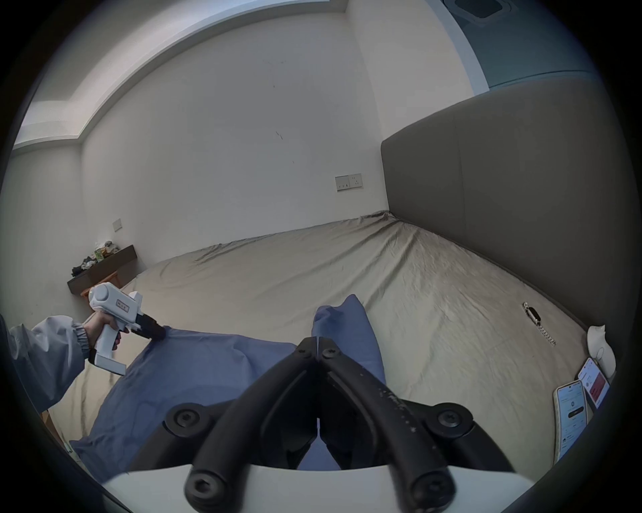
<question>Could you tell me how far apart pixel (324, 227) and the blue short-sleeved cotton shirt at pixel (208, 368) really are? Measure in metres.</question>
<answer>0.998</answer>
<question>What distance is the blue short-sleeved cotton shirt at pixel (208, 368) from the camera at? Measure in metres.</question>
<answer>0.275</answer>
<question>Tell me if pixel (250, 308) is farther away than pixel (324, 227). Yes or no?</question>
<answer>No.</answer>
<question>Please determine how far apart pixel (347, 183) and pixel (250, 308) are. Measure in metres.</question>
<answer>1.020</answer>
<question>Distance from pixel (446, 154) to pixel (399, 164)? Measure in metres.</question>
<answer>0.413</answer>
